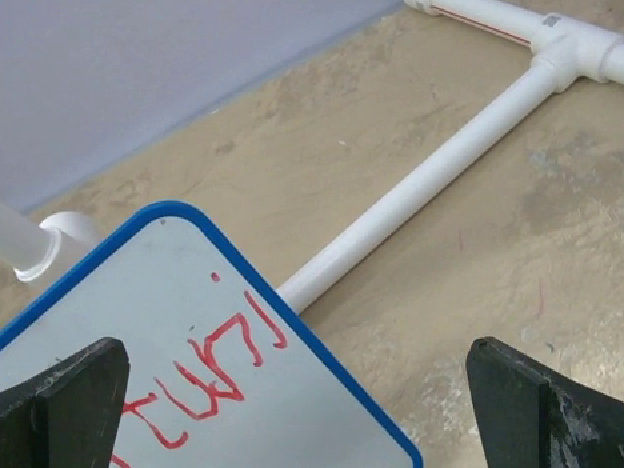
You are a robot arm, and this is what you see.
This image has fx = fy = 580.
(1) how far is the whiteboard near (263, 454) in front of gripper along the direction its pointing
Use a full sentence.
Solution: Depth-wise, along the approach, the whiteboard lies in front of the fingers by 57 mm.
(2) Determine if the whiteboard is positioned left of the end effector.
Solution: Yes
